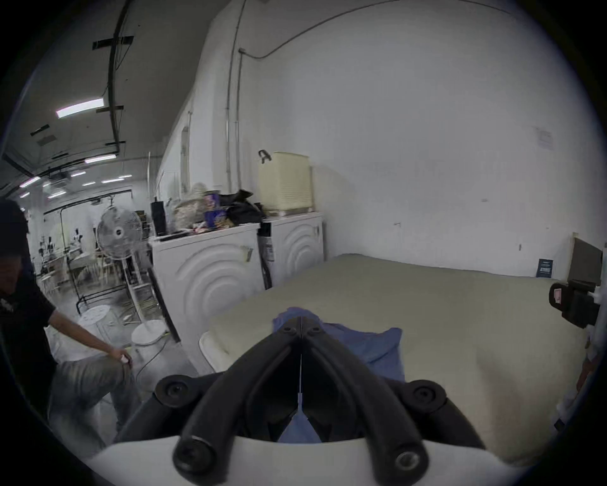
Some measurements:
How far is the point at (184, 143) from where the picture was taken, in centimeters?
200.2 centimeters
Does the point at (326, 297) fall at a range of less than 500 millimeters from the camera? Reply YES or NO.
NO
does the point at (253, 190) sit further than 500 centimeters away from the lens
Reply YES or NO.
NO
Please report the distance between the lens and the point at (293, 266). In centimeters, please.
121.1 centimeters
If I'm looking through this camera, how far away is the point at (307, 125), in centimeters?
148.5 centimeters
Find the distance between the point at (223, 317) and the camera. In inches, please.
26.1 inches
